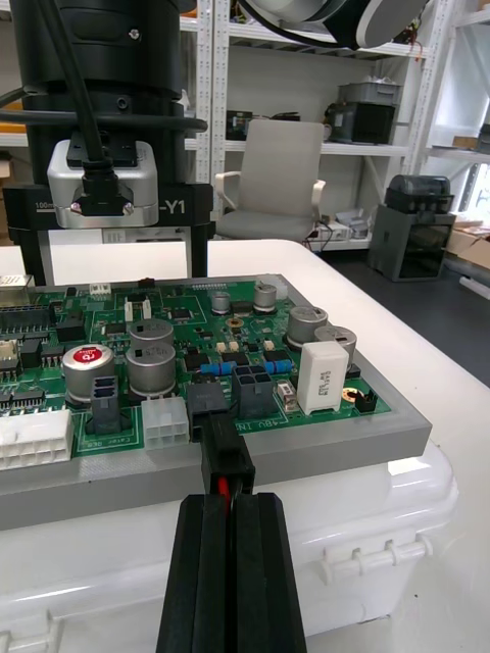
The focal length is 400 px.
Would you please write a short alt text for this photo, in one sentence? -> A gripper holds a black connector at the edge of a green circuit board in a workshop.
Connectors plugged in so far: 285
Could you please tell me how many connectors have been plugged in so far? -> 285 connectors
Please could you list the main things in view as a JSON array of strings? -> ["green circuit board", "grey tray-like frame", "black gripper fingers", "black connector", "translucent plastic box", "white table", "chair", "metal shelves", "black and white equipment"]
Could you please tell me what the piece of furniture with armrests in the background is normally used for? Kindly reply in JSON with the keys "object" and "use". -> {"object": "chair", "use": "sitting on"}
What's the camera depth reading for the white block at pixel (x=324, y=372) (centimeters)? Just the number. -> 14
